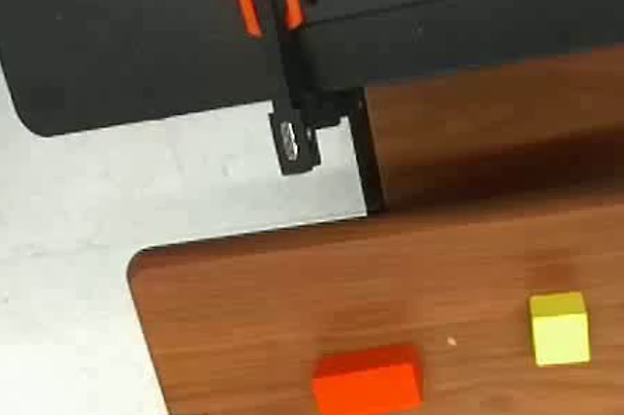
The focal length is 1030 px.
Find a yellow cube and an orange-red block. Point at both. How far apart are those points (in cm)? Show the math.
Yellow cube: pixel (555, 310), depth ≈ 58.4 cm
Orange-red block: pixel (369, 380), depth ≈ 60.9 cm
Gap across the image ≈ 11.2 cm
Depth gap = 60.9 − 58.4 = 2.5 cm
Distance = √(gap across the image² + depth gap²) = √(11.2² + 2.5²) = 11.5 cm
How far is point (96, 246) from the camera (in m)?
1.51
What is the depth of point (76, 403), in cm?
163.0
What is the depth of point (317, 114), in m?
0.57
